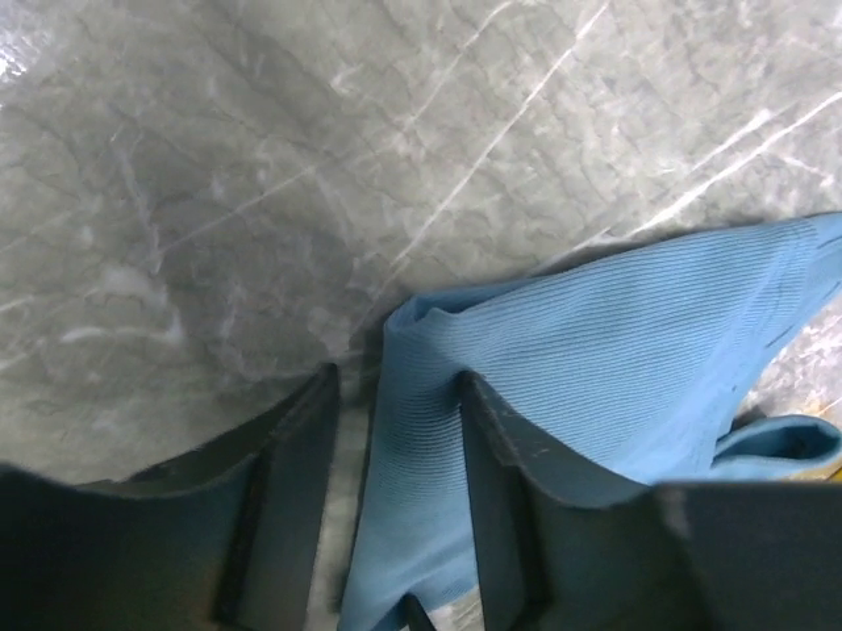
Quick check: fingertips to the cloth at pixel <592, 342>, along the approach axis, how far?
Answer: Approximately 0.021 metres.
